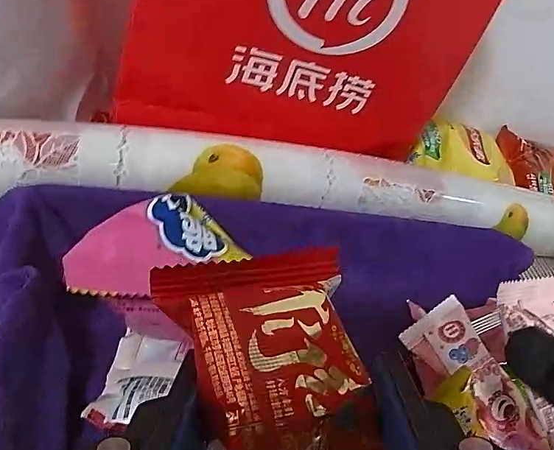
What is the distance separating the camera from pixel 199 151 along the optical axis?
0.796 feet

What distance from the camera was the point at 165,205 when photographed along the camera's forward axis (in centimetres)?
17.7

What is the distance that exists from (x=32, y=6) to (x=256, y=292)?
0.204m

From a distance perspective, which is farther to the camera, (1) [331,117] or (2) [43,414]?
(1) [331,117]

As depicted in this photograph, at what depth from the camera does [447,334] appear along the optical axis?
220 mm

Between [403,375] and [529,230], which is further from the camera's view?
[529,230]

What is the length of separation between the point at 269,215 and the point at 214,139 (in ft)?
0.180

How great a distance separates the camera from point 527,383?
0.421 ft

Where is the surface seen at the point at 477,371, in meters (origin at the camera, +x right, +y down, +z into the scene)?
(0.099, 0.072, 0.200)

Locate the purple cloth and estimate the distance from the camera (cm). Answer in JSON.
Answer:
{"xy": [21, 377], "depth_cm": 14.4}

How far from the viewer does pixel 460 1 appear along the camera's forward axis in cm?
24.8

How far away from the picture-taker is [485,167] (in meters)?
0.409

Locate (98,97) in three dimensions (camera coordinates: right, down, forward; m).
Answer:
(-0.127, -0.092, 0.297)

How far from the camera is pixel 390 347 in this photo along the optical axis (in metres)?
0.258

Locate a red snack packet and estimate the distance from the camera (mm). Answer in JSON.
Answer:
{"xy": [283, 392], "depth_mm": 95}

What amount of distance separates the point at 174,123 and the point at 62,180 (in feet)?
0.300

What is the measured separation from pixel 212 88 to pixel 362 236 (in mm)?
135

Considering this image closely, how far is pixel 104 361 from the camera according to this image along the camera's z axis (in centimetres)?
19.3

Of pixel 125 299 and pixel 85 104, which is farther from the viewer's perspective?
pixel 85 104
